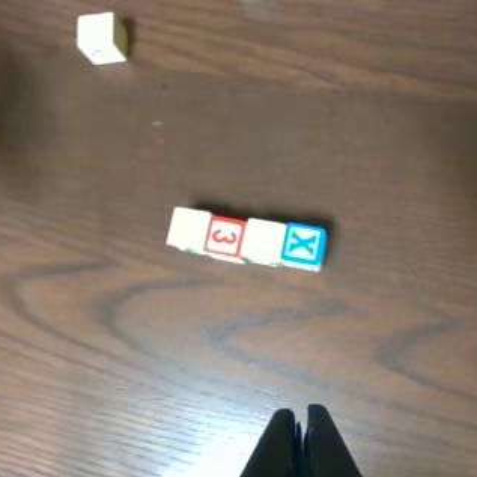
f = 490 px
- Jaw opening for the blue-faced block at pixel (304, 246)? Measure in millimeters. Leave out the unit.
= 31
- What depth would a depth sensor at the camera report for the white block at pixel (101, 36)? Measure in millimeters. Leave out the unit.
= 413
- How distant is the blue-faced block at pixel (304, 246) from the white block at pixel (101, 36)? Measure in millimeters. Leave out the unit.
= 253
